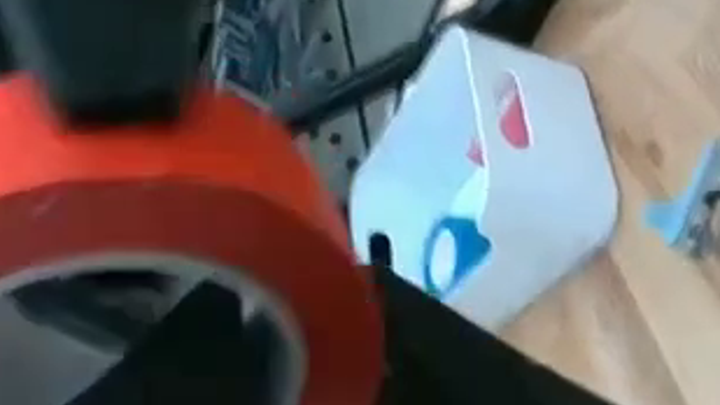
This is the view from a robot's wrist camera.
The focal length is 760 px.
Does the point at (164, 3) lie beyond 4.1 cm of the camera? yep
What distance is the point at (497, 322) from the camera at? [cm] 50.4 cm
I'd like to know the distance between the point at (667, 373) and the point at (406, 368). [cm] 33.4 cm
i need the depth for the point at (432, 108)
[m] 0.509 m
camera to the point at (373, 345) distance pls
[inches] 3.5 in
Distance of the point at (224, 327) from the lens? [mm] 83 mm
